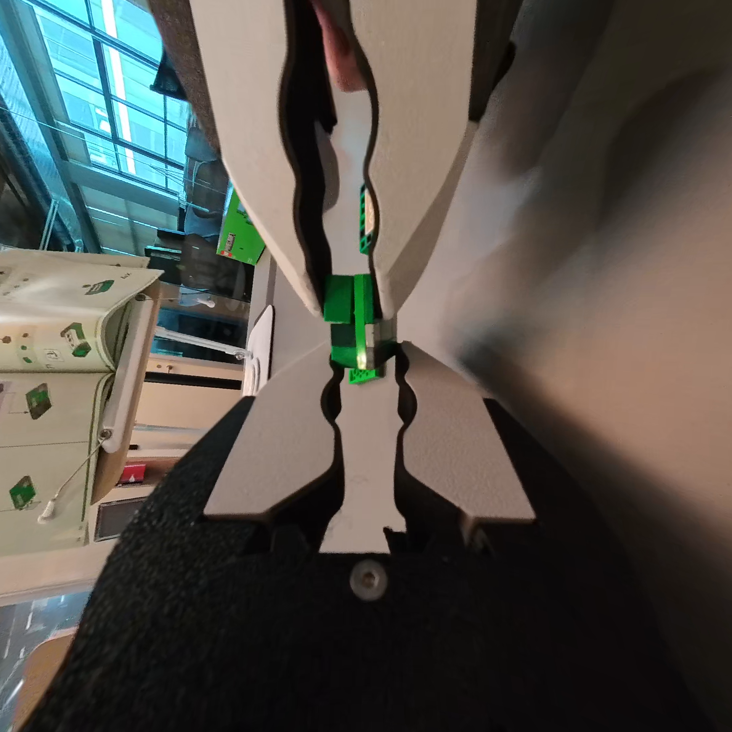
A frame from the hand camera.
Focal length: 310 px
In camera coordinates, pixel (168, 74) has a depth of 109.3 cm.
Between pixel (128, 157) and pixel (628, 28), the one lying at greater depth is pixel (128, 157).
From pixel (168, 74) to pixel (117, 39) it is 415.2 cm.
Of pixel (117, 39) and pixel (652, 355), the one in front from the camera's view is pixel (652, 355).
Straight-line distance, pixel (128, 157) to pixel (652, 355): 697.2 cm.
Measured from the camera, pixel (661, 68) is 8.8 cm away.
